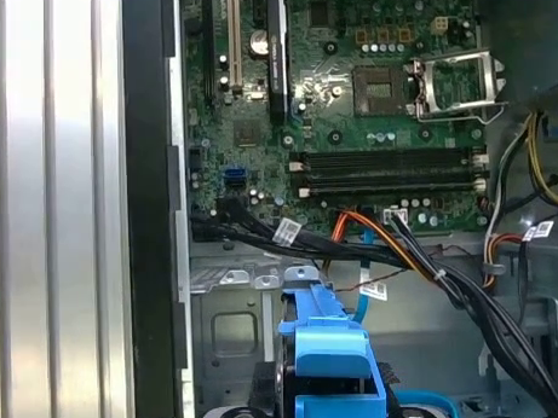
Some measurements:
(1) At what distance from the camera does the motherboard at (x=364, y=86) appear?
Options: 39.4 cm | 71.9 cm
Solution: 39.4 cm
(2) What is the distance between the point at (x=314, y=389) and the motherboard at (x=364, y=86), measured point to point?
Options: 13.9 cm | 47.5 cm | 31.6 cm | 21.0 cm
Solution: 31.6 cm
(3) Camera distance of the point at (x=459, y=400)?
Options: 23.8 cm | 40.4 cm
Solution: 40.4 cm
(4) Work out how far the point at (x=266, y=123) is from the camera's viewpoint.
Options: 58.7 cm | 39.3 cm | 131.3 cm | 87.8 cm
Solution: 39.3 cm
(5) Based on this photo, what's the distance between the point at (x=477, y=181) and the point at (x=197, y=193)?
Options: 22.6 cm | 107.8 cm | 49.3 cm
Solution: 22.6 cm
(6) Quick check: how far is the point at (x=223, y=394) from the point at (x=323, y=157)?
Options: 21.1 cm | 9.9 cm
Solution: 21.1 cm
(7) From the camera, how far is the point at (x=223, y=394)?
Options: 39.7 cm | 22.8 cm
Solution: 39.7 cm
